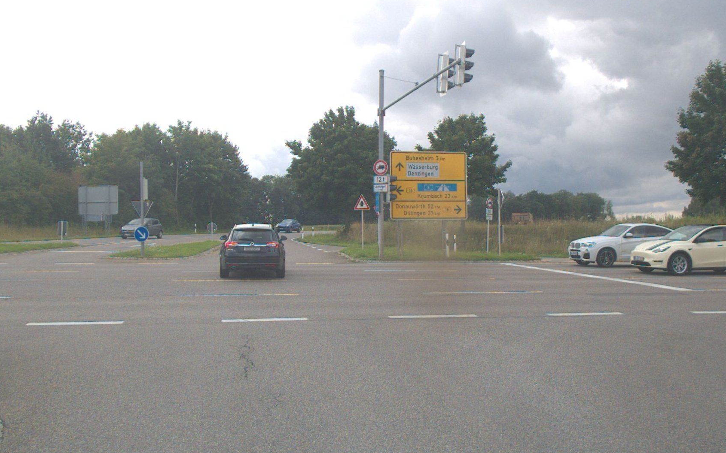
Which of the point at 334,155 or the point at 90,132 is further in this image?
the point at 90,132

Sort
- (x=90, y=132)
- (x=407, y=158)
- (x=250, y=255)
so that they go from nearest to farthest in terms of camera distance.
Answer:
(x=250, y=255) < (x=407, y=158) < (x=90, y=132)

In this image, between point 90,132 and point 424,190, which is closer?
point 424,190

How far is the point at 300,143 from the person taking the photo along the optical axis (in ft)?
201

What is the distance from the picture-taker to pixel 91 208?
56261mm

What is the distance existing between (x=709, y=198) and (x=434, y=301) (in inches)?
1429

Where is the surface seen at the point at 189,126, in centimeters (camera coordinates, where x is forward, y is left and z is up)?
(7896, 1978, 1084)

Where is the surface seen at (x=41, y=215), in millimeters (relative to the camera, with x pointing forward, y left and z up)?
(56603, 26397, 892)

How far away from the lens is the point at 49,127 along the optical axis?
70455mm

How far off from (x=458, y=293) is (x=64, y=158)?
6537 centimetres

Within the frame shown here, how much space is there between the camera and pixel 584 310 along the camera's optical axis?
42.5 ft

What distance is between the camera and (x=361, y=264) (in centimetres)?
2504

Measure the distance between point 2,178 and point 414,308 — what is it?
162 feet

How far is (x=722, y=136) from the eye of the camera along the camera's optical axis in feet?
131

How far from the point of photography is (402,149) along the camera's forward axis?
29878 millimetres

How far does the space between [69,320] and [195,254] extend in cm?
1894

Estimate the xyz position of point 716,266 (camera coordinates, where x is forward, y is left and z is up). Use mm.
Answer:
(23088, -11710, -1272)

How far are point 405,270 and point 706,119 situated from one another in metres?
28.1

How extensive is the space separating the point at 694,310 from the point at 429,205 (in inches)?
685

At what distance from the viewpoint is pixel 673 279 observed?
64.6 ft

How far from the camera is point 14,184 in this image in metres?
53.9

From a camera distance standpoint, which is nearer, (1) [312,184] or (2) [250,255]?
(2) [250,255]

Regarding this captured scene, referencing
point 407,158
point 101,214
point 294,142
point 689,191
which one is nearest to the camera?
point 407,158
